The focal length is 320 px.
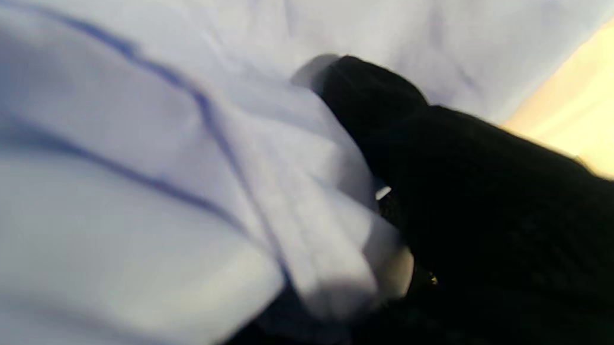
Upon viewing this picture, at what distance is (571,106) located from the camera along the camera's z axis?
1.058ft

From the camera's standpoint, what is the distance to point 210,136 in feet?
0.285

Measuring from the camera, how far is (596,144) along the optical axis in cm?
32.2

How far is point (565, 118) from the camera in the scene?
0.317 m

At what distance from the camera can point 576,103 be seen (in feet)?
1.067

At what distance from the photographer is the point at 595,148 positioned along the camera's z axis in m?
0.321

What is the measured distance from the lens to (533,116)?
30.6 centimetres

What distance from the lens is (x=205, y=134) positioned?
8.7 centimetres
